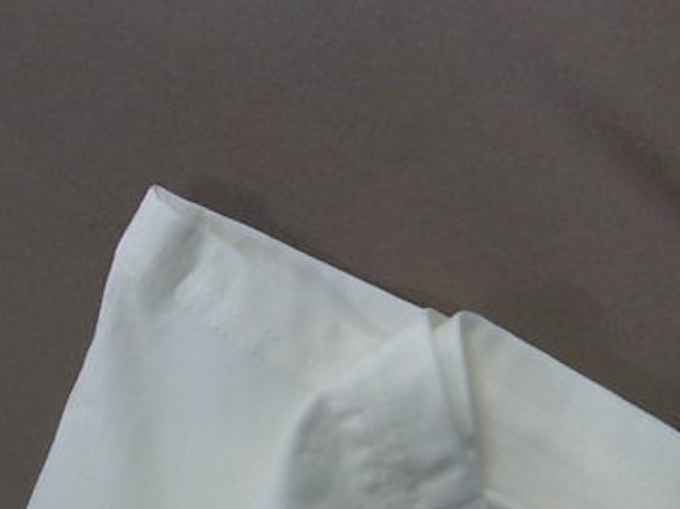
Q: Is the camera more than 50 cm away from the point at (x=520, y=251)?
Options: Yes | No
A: No
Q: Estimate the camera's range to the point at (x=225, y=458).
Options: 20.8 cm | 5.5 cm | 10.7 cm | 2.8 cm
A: 20.8 cm
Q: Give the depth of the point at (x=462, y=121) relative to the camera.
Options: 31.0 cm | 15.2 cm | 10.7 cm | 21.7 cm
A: 21.7 cm
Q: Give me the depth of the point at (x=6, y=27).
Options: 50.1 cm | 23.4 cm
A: 23.4 cm
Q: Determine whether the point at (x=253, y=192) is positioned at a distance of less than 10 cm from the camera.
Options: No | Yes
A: No
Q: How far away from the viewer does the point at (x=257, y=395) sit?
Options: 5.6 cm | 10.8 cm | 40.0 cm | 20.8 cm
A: 20.8 cm
